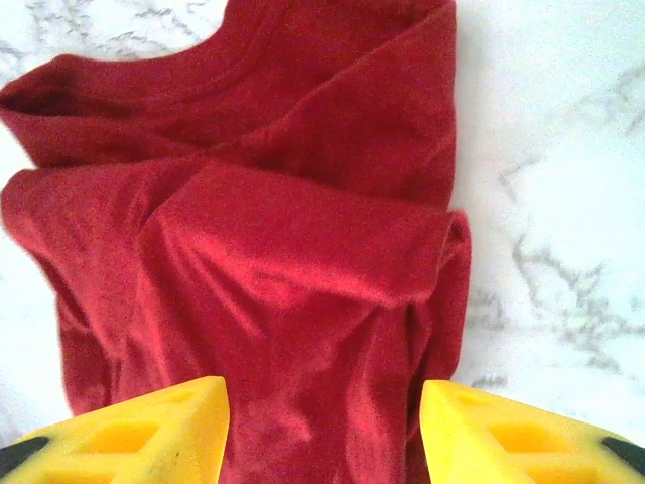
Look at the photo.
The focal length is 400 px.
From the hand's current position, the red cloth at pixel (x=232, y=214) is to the left.
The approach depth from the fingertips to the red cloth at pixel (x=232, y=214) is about 6.6 centimetres.
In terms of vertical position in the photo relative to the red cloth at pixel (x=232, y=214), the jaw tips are further down.
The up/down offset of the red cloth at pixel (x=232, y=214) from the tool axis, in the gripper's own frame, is 2.2 centimetres up.
